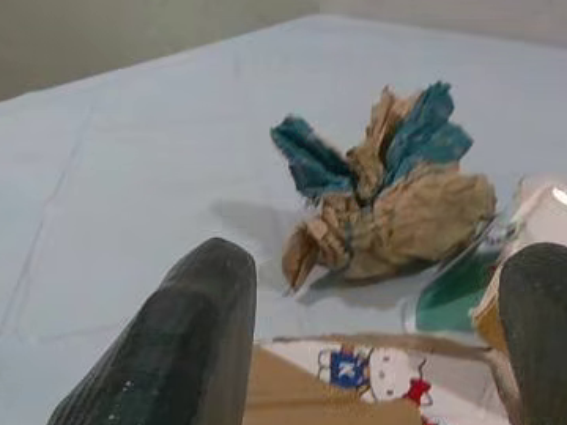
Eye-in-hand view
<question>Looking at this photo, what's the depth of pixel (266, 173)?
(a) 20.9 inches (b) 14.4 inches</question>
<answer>(b) 14.4 inches</answer>
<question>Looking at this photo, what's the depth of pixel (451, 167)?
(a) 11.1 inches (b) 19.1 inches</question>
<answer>(a) 11.1 inches</answer>
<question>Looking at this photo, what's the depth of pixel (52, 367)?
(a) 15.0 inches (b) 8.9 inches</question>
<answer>(b) 8.9 inches</answer>
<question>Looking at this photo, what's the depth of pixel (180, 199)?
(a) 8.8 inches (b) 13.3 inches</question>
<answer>(b) 13.3 inches</answer>
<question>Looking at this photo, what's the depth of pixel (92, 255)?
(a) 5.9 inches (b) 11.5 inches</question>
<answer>(b) 11.5 inches</answer>
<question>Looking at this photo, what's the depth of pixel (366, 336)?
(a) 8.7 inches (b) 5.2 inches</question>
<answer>(a) 8.7 inches</answer>
